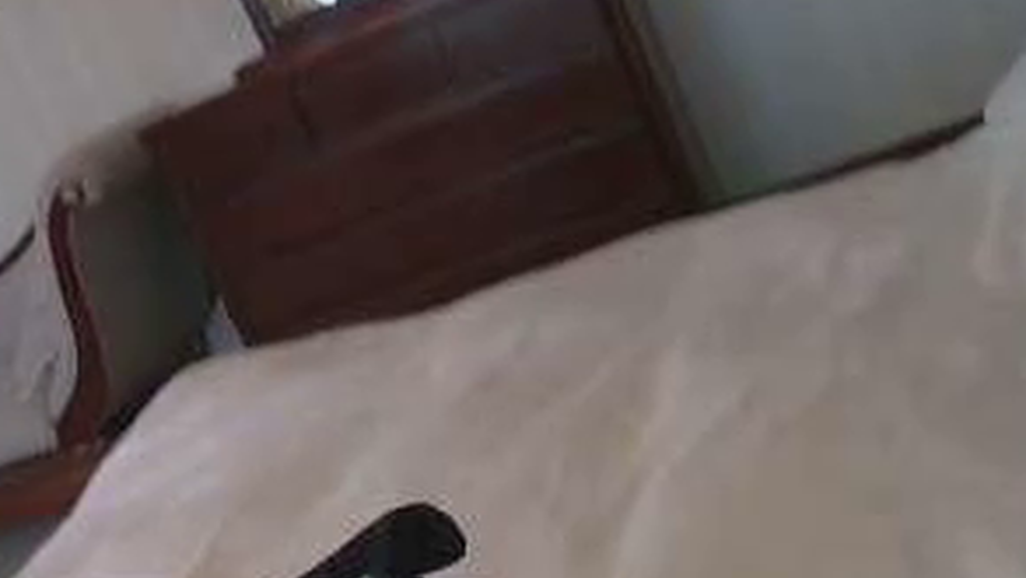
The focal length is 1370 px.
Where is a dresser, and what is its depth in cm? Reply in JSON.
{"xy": [467, 131], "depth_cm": 304.6}
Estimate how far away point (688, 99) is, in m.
3.37
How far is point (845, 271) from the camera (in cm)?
116.9
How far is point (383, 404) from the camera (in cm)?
131.5
